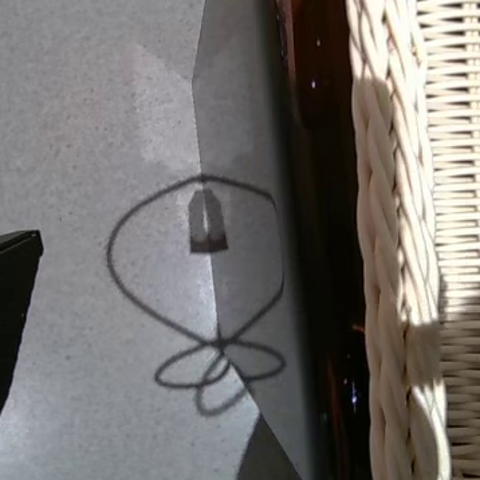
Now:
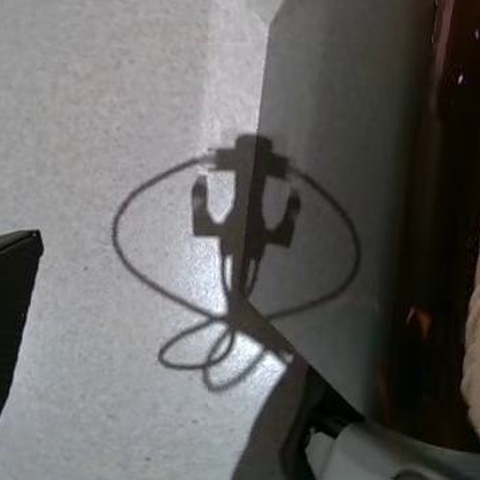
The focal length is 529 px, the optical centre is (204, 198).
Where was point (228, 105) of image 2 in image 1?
[170, 167]
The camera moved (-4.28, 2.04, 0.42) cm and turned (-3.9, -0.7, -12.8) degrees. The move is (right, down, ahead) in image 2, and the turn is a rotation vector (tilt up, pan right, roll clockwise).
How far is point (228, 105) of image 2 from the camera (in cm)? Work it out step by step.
Same point in image 1: (170, 167)
Lens distortion: small
Without the rotation = (170, 167) rotated by (3.9, 0.7, 12.8) degrees = (188, 125)
Shift in x = 188 − 228 = -40 px
Pixels from centre = 188 − 204 = -16 px
Depth = (focal length × move right − pixels from centre × move ahead) / shift = (529 × (-4.28) − (-16) × 0.42) / (-40) = (-2264.12 − (-6.72)) / (-40) = -2257.4 / (-40) = 56.4 cm
